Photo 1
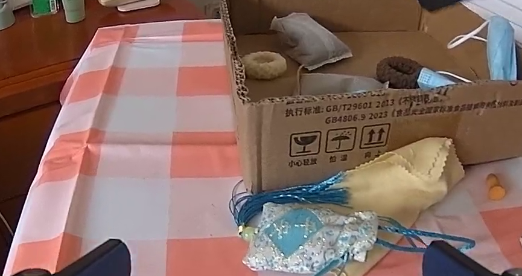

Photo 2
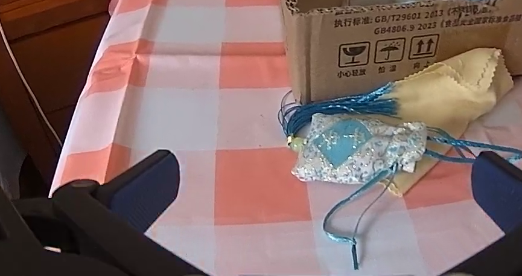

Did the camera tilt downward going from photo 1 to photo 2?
yes
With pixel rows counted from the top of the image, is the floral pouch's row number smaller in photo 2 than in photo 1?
yes
